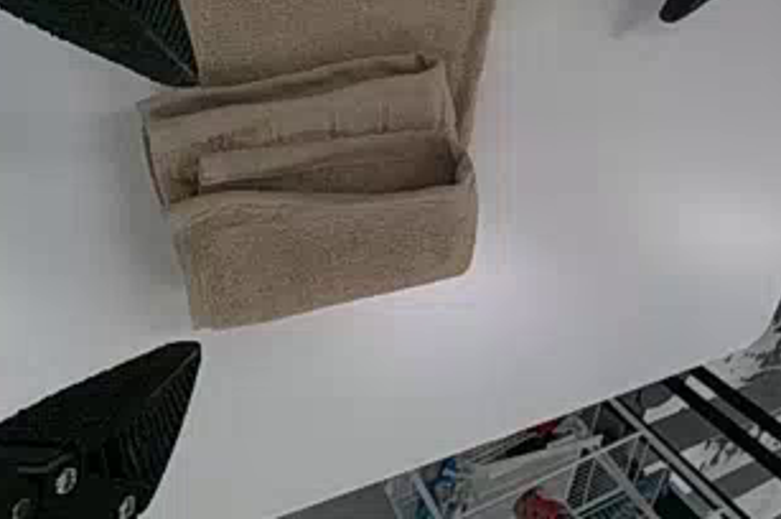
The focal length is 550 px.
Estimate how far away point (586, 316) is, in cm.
51.4
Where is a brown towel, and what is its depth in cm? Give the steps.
Position in the image: (311, 166)
Edges: (170, 218), (462, 150)
Span in the image = sqrt((462 - 170)**2 + (218 - 150)**2) = 300 px
True span ~ 15.7 cm
Distance = focal length * true span / span in the image = 550 * 15.7 / 300 = 28.8 cm
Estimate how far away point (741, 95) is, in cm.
48.3
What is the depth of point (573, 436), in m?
1.896
